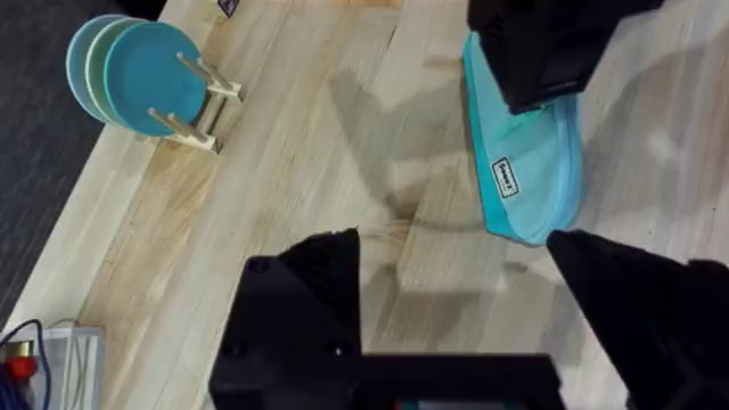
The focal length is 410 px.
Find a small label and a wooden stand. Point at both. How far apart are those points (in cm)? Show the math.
Small label: pixel (502, 170), depth ≈ 35.1 cm
Wooden stand: pixel (188, 136), depth ≈ 45.2 cm
Offset across the image ≈ 31.2 cm
Depth offset = 45.2 - 35.1 = 10.1 cm
Straight-line distance = √(offset across the image² + depth offset²) = √(31.2² + 10.1²) = 32.8 cm
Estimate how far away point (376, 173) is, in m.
0.425
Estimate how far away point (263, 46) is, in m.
0.496
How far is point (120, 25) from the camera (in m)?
0.396
